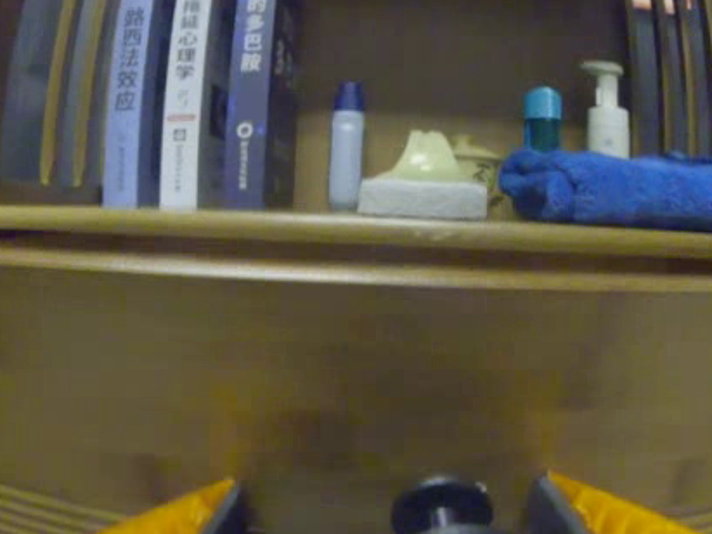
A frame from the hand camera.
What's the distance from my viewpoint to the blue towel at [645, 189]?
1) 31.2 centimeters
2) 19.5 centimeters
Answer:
1)
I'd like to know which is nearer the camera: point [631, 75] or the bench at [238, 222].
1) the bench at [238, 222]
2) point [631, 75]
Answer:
1)
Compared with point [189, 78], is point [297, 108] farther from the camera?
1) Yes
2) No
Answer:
1)
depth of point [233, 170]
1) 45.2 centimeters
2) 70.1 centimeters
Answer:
1)
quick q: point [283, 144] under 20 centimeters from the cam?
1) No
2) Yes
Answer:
1)
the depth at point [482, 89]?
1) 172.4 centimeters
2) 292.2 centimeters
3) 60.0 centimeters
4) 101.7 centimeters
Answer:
3)
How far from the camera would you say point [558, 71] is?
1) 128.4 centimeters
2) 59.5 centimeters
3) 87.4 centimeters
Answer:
2)
